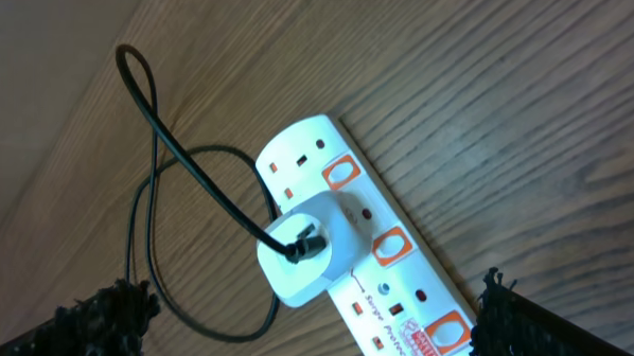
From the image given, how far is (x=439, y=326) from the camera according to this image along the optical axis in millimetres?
187

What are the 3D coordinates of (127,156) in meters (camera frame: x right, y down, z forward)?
(-0.213, -0.024, 0.383)

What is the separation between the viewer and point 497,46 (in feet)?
0.641

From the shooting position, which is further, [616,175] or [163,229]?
[163,229]

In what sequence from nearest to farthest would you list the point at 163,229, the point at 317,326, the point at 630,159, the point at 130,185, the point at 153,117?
the point at 153,117
the point at 630,159
the point at 317,326
the point at 163,229
the point at 130,185

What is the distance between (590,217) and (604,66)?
0.076 meters

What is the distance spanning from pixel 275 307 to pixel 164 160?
188mm

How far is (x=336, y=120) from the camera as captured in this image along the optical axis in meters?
0.243

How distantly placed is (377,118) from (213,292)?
214 mm

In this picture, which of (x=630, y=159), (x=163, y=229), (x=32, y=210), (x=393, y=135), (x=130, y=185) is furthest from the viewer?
(x=32, y=210)

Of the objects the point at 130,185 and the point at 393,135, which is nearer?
the point at 393,135

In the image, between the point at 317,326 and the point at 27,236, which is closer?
the point at 317,326

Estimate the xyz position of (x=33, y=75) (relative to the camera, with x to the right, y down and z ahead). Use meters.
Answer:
(-0.326, -0.118, 0.389)

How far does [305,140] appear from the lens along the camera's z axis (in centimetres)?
23.1

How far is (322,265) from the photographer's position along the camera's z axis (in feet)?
0.606

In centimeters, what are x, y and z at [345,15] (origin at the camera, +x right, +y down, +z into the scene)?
(2.0, -11.7, 24.5)

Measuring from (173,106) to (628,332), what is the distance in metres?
0.374

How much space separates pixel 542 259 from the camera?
18.4 centimetres

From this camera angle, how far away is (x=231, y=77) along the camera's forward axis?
0.991ft

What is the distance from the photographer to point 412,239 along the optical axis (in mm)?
201

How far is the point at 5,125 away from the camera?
425 millimetres

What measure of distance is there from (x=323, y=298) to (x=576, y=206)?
16.7cm
